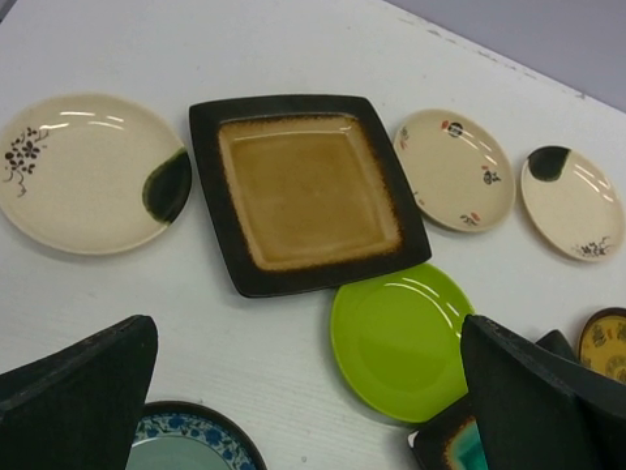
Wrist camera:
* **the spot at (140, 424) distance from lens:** 35.3 centimetres
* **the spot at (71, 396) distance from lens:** 10.0 centimetres
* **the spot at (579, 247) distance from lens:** 56.9 centimetres
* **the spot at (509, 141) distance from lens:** 60.8 centimetres
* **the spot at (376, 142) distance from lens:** 51.8 centimetres
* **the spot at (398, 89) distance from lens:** 58.4 centimetres
